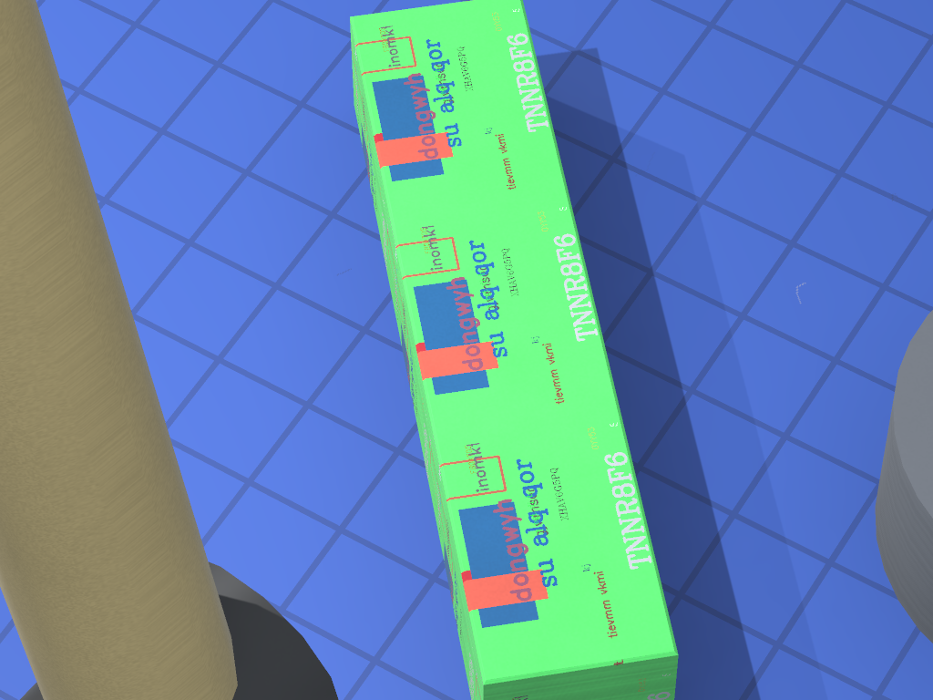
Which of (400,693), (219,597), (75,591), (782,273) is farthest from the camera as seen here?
(782,273)

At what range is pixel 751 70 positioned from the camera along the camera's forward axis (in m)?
0.970

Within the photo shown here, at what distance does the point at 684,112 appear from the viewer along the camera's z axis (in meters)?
0.962

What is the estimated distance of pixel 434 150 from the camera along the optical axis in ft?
2.969

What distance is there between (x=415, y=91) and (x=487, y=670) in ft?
0.573

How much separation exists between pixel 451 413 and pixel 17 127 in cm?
29.6

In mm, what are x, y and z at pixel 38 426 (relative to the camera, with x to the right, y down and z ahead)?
(-76, 14, 624)

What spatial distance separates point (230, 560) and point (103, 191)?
123mm

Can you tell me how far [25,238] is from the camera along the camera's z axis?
0.591m

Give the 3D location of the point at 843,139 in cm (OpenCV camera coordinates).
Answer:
(10.3, -5.7, 95.6)

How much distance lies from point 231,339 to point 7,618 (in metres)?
0.100

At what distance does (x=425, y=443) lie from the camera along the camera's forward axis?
0.886 meters

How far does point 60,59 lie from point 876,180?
0.229m

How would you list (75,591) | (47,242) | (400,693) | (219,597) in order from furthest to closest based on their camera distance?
(400,693)
(219,597)
(75,591)
(47,242)

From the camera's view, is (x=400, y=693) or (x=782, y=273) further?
(x=782, y=273)

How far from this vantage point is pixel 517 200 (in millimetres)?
896

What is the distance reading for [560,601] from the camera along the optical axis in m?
0.828

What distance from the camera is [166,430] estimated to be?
663 millimetres

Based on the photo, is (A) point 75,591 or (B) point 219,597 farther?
(B) point 219,597

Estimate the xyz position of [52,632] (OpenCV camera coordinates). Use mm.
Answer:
(-80, 54, 674)

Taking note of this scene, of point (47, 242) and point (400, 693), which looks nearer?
point (47, 242)

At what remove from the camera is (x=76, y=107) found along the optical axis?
3.163 ft

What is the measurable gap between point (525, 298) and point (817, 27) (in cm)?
15.2
